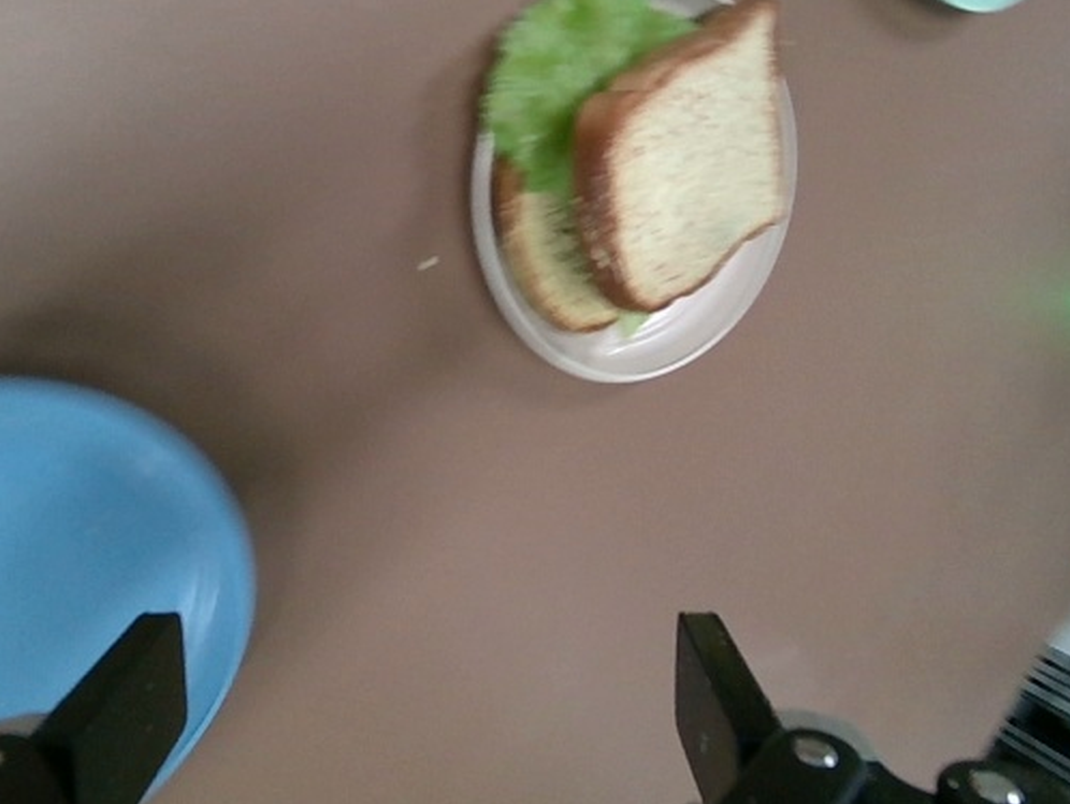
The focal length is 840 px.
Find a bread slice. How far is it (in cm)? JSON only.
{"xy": [677, 145], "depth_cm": 36.7}
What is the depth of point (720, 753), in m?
0.12
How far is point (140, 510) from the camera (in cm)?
33.1
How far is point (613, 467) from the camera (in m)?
0.47
